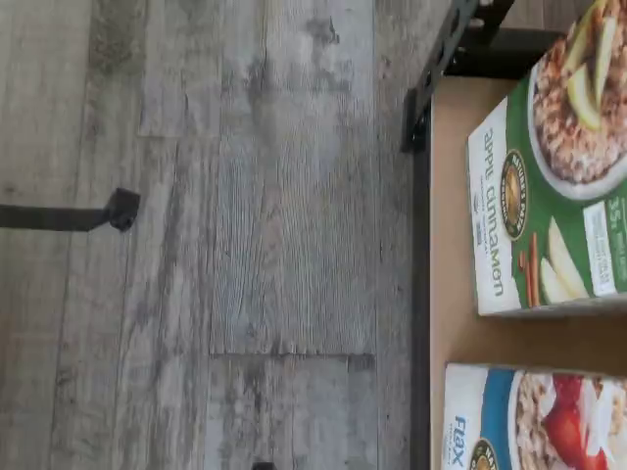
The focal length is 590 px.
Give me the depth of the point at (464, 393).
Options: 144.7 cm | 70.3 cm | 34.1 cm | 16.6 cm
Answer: 34.1 cm
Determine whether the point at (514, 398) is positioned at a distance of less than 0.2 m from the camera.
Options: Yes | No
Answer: No
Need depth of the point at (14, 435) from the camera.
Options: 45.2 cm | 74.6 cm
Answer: 45.2 cm
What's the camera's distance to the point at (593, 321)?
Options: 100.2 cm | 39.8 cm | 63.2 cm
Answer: 39.8 cm
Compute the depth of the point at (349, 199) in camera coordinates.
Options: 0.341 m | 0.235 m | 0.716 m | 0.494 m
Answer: 0.494 m
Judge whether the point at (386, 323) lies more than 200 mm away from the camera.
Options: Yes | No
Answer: Yes
